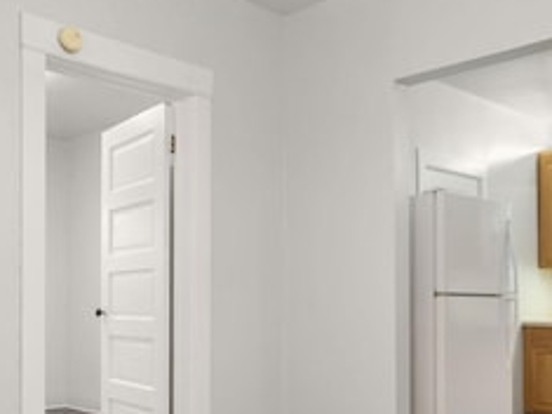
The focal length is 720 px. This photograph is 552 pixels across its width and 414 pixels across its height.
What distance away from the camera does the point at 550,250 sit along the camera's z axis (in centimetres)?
665

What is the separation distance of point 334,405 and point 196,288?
997mm

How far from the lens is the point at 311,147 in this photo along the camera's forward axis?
414 cm

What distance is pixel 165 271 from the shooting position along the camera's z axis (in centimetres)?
380

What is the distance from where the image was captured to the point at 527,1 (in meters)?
3.34

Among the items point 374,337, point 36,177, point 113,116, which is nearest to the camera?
point 36,177

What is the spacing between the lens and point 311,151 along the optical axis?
4135 millimetres

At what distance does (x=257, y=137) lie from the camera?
4154 millimetres

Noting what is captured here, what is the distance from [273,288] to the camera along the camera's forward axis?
13.6ft

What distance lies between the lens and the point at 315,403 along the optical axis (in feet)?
12.9

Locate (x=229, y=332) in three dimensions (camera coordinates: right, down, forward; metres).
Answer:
(-0.26, 0.69, 3.85)

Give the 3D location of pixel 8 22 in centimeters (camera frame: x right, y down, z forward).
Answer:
(-114, -77, 310)

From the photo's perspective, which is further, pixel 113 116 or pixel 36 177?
pixel 113 116

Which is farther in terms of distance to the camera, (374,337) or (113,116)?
(113,116)

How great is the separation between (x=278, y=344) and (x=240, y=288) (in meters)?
0.44

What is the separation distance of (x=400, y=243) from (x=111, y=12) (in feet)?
5.93

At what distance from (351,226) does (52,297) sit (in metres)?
4.54

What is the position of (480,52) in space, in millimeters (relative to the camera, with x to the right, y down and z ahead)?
(926, -685, 3476)

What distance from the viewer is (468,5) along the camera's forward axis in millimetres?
3548

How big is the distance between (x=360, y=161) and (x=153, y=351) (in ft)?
4.94

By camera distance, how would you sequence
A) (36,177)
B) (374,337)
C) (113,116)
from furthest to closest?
(113,116), (374,337), (36,177)

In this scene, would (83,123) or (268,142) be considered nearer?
(268,142)

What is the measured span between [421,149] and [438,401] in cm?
224
